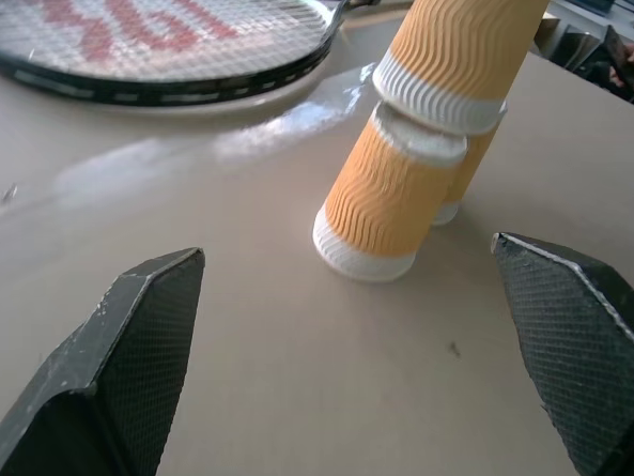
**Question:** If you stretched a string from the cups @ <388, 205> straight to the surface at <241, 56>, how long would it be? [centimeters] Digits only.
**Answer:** 25.7

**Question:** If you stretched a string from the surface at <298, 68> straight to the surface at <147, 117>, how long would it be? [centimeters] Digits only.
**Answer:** 15.0

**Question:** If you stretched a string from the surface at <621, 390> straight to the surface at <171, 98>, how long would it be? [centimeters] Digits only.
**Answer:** 30.8

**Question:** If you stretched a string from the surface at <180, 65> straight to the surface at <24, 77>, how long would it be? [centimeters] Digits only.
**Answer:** 11.5

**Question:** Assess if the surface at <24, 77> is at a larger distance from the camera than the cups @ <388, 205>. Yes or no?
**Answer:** Yes

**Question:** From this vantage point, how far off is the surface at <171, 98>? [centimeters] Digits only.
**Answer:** 30.2

